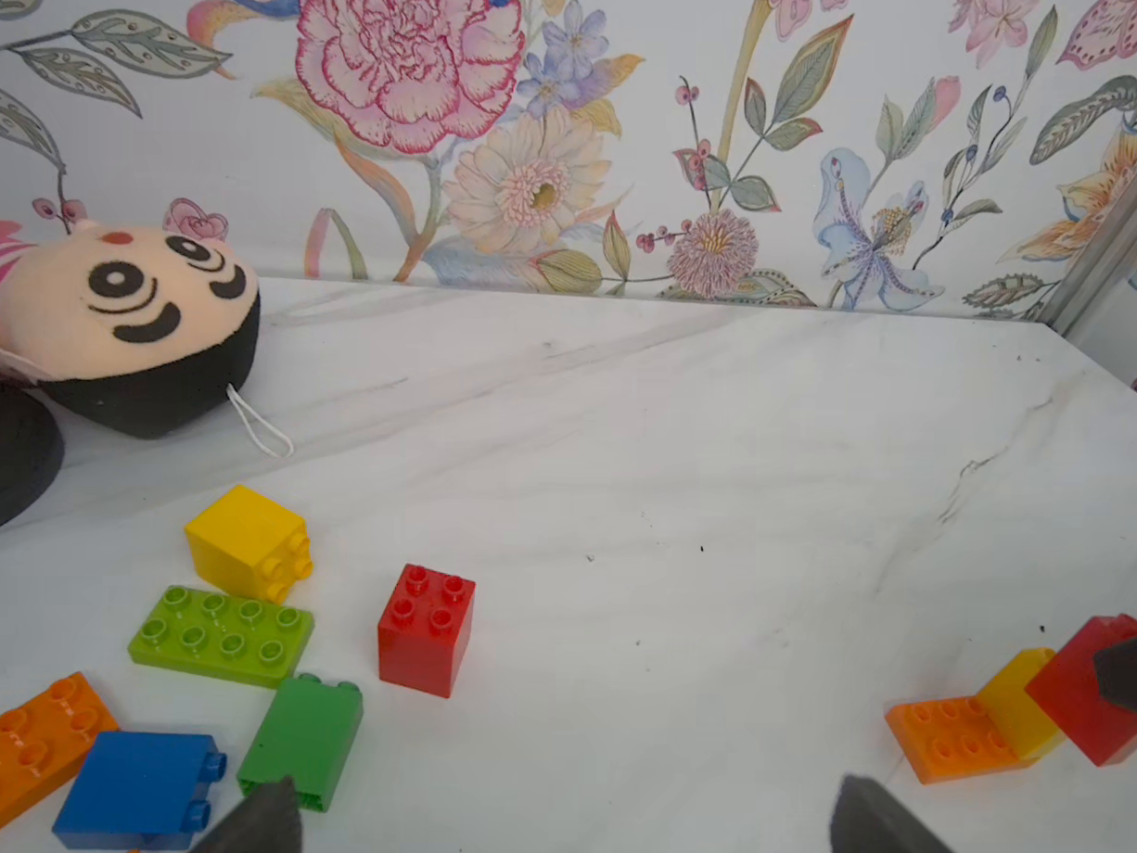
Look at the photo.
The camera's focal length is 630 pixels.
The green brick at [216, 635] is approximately 32 millimeters in width.
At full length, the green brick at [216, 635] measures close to 64 millimeters.
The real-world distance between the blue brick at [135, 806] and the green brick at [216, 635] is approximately 66 millimeters.
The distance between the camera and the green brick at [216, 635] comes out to 259 millimeters.
